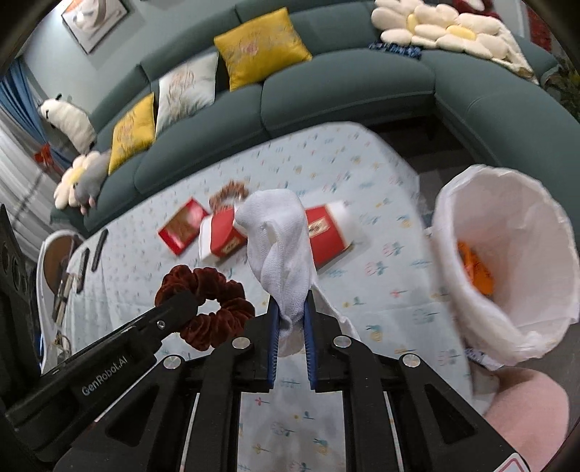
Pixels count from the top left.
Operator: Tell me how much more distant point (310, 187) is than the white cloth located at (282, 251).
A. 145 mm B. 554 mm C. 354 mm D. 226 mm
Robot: D.
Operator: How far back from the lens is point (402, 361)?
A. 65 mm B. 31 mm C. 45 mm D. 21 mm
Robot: A.
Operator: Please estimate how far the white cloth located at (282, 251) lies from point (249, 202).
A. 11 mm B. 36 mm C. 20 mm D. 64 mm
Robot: B.
